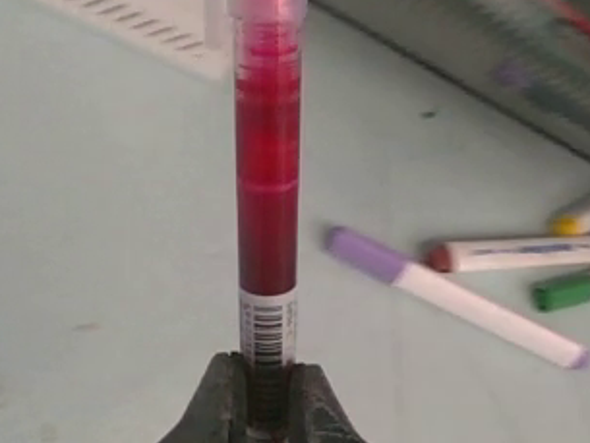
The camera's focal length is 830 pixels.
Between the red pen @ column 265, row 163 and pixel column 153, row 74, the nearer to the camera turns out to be the red pen @ column 265, row 163.
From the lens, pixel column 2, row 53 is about 31 centimeters away.
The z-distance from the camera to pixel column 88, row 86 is 31 centimeters.
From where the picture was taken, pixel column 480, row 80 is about 31 centimeters away.
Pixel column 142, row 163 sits 31 centimeters from the camera.
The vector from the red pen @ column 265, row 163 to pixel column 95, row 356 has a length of 17 centimeters.
